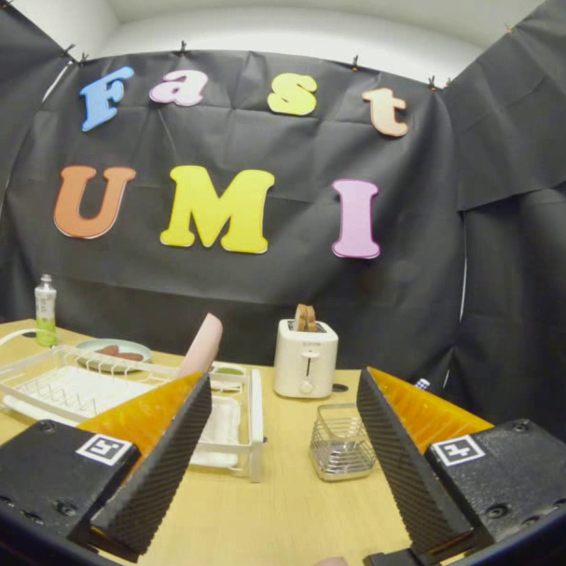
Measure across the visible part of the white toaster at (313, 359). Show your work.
True span ≈ 12.2 cm
Edge pixels: (275, 356), (335, 362)
Span in pixels = √((335 − 275)² + (362 − 356)²) = 60 px
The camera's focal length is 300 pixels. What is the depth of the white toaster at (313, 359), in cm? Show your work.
Distance from the camera = focal length × true span ÷ span in pixels = 300 × 12.2 ÷ 60 = 61.0 cm
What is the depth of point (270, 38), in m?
1.077
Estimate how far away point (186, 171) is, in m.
0.928
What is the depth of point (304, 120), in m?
1.020
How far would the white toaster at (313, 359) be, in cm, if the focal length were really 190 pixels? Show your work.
Distance from the camera = focal length × true span ÷ span in pixels = 190 × 12.2 ÷ 60 = 38.6 cm
